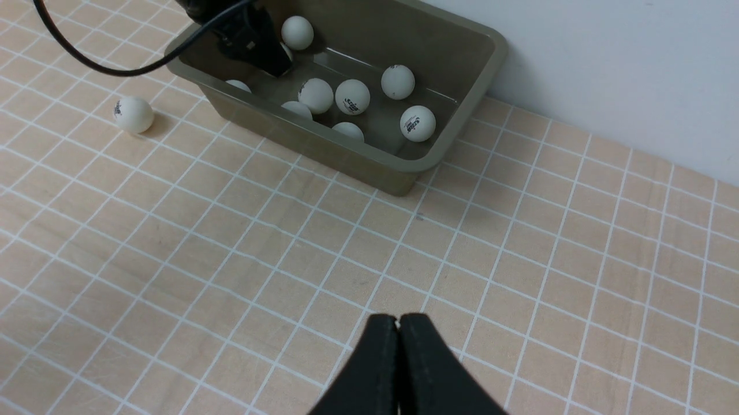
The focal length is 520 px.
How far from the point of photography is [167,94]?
24.32 inches

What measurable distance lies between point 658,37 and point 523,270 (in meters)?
0.26

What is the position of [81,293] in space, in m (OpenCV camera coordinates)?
(-0.272, 0.069, 0.479)

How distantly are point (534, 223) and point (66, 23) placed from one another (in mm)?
635

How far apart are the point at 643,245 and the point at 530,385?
0.20m

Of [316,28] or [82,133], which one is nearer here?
[82,133]

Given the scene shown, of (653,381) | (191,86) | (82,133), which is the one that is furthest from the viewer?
(191,86)

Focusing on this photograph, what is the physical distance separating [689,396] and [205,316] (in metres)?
0.43

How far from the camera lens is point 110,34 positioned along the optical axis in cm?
66.9

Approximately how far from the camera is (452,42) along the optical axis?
0.59 metres

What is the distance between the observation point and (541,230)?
54.0 centimetres

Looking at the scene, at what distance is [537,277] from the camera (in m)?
0.51

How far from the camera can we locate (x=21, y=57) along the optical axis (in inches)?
25.16

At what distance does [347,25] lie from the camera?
2.100 feet

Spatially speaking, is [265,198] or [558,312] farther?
[265,198]

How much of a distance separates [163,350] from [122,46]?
411 mm

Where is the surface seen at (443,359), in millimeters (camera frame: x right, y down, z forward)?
(11, 25, 93)

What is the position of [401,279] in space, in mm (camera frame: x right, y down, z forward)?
(20, 61, 502)

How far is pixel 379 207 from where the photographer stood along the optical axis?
0.55 meters

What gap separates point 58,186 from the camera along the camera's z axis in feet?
1.77

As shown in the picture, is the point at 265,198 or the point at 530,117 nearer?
the point at 265,198

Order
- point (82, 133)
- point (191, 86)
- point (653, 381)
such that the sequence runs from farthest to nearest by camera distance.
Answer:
point (191, 86)
point (82, 133)
point (653, 381)

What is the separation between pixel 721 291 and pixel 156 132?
0.61 m
